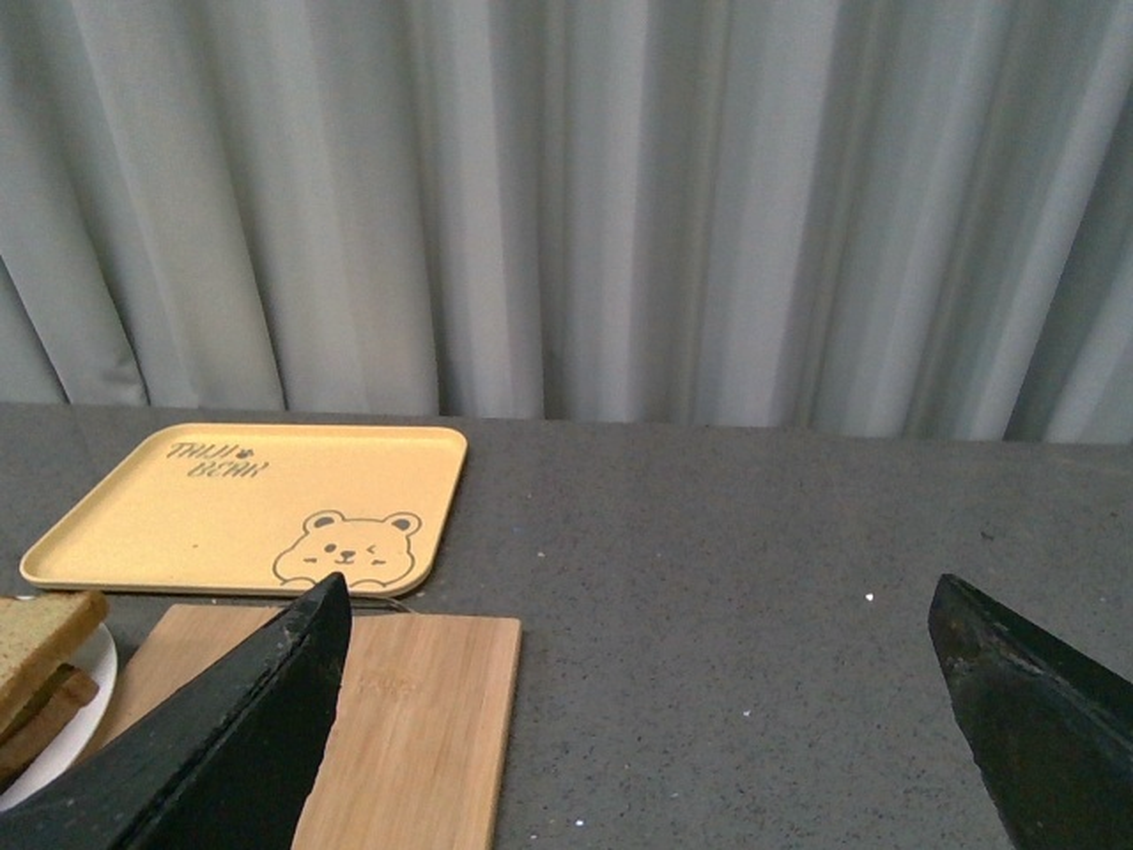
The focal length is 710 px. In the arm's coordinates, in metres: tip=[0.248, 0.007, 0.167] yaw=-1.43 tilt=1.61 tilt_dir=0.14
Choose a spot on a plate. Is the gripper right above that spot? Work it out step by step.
Plate: pixel (96, 656)
Where the gripper would land: below the picture
Error right in the picture ≈ -0.301 m
Error up in the picture ≈ 0.233 m
Picture right, in the arm's axes = (cos(yaw), sin(yaw)) = (cos(-1.43), sin(-1.43)) = (0.140, -0.990)
Picture up, in the arm's axes = (-sin(yaw), cos(yaw)) = (0.990, 0.140)
Move = error right × picture right + error up × picture up = -0.301 × (0.140, -0.990) + 0.233 × (0.990, 0.140) = (0.189, 0.331) m
Target = tip + move = (0.248, 0.007) + (0.189, 0.331) = (0.437, 0.338) m
Length of the move = √(0.189² + 0.331²) = 0.381 m
Lined up (within 0.02 m)? 0.381 ≥ 0.02, so no
